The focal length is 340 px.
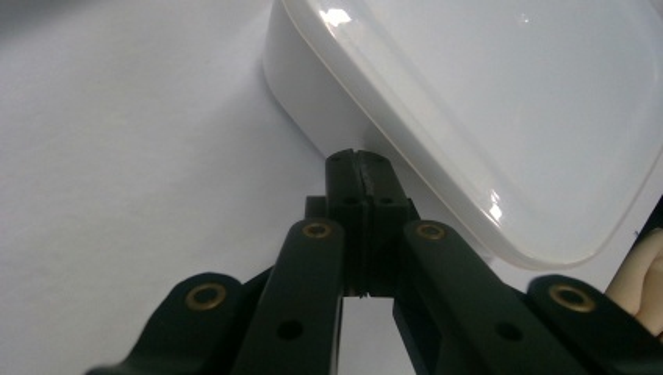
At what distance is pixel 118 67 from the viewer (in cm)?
12.0

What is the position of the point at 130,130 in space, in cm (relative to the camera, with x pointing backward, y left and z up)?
(-11.8, 7.0, 2.0)

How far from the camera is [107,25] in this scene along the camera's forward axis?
0.121 meters

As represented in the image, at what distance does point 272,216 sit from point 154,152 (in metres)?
0.048

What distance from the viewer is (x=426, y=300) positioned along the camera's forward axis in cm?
6.5

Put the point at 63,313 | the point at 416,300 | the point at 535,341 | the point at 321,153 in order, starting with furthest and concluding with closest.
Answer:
the point at 321,153
the point at 63,313
the point at 416,300
the point at 535,341

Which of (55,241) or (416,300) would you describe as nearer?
(416,300)

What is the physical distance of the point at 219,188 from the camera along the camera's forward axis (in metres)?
0.125

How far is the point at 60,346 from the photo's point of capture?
0.103 meters

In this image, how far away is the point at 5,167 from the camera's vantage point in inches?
4.10

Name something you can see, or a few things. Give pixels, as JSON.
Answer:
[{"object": "white tub", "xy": [485, 117]}]

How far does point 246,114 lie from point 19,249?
8.4 centimetres

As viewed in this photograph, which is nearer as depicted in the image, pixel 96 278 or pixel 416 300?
pixel 416 300

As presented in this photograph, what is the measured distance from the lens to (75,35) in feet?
0.384

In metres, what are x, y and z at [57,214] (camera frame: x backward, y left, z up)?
(-0.107, 0.088, -0.009)

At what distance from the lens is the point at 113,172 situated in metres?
0.115

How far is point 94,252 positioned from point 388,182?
0.318 ft

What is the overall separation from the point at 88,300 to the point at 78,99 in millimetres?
67
